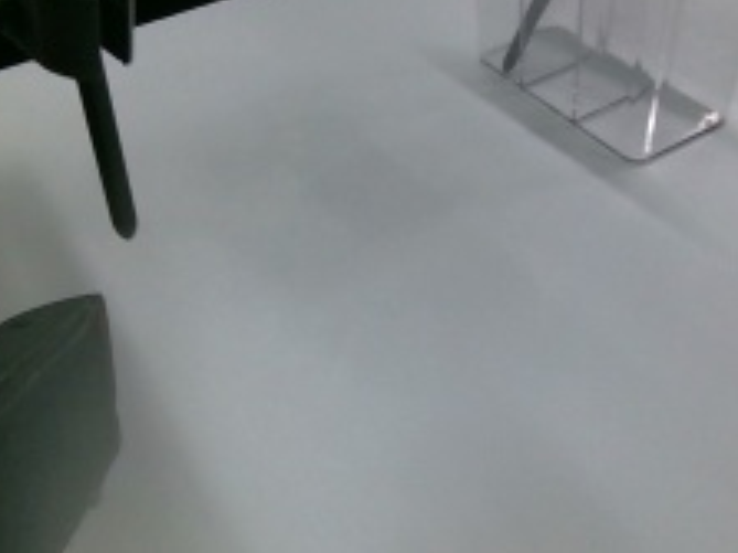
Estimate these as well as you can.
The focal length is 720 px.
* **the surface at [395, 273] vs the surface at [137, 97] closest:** the surface at [395, 273]
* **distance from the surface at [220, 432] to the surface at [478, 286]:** 0.11 meters
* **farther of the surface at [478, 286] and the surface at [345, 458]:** the surface at [478, 286]
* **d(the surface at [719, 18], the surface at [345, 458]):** 0.23 meters
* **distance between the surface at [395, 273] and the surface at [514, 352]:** 0.06 meters
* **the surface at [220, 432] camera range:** 0.25 meters
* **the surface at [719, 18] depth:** 0.28 meters
